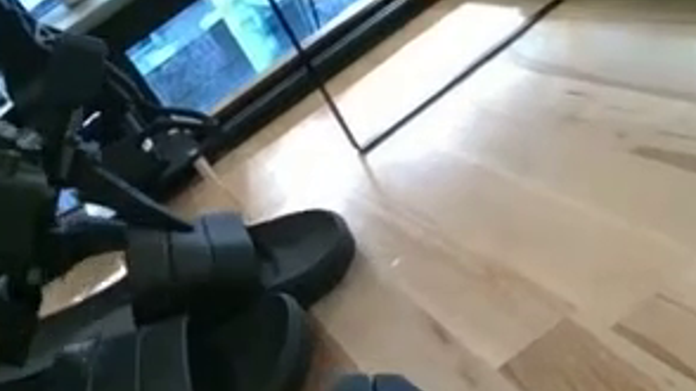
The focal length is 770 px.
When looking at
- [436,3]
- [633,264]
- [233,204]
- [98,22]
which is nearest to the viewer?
[633,264]

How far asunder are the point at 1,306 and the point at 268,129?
39.2cm

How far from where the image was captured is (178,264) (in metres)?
0.422

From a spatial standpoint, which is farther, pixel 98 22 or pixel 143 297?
pixel 98 22

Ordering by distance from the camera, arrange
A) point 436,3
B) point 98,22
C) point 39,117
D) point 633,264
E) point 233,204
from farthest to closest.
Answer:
point 98,22
point 436,3
point 233,204
point 39,117
point 633,264

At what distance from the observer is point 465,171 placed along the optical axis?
0.482 metres

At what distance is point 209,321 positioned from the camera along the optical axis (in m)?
0.427

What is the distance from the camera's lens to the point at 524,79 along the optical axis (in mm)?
544

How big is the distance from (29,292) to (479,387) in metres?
0.231

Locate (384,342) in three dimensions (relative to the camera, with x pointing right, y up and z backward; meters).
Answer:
(0.018, -0.073, -0.378)

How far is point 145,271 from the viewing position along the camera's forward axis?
0.415 metres

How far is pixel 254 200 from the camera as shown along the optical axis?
61.4 cm

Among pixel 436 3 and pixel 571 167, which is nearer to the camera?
pixel 571 167

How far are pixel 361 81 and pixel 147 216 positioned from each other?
32.6cm

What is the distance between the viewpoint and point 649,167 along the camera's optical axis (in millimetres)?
390

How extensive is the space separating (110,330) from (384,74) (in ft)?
1.177

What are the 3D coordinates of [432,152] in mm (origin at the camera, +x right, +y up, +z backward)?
(55, 27, -523)

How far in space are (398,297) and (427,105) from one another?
0.751 feet

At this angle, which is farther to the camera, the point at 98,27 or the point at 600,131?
the point at 98,27

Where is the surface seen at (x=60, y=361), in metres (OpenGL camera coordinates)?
(-0.145, -0.083, -0.374)

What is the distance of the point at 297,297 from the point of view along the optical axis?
43.8 cm

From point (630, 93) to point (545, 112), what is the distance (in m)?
0.053

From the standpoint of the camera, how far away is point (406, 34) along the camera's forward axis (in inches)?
30.04
